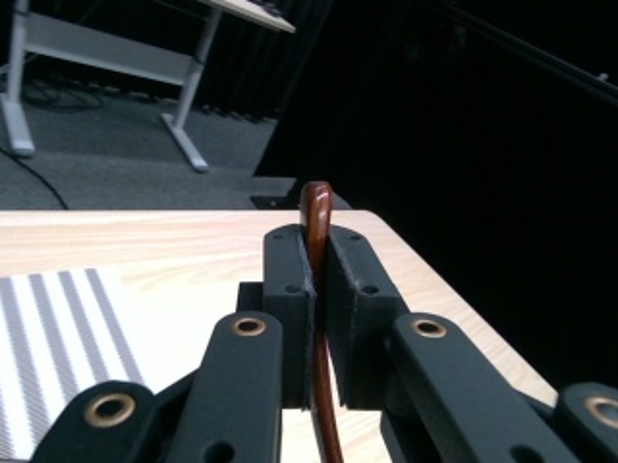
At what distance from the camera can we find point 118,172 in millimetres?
1659

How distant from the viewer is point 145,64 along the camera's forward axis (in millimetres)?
1876

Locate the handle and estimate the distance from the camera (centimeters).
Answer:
[313,205], 10.7 centimeters

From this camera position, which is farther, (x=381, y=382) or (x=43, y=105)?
(x=43, y=105)

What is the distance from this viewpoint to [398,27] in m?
1.561

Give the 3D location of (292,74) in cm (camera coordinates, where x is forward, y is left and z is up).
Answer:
(270.7, 11.1, 101.7)

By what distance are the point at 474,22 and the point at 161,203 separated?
4.296 feet

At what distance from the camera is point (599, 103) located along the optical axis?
3.931 feet

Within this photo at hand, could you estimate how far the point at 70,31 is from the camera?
5.327 feet

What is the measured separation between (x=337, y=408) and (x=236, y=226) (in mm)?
254

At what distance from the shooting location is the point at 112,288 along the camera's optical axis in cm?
36.3

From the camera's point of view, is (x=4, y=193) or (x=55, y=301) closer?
(x=55, y=301)

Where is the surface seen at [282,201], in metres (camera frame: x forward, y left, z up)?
(2.058, 0.132, 0.147)

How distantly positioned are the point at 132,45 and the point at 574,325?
6.421 ft

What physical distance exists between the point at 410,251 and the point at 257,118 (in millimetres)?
2307

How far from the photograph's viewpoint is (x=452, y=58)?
1526mm

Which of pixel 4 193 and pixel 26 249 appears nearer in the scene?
pixel 26 249

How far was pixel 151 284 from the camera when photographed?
390 millimetres
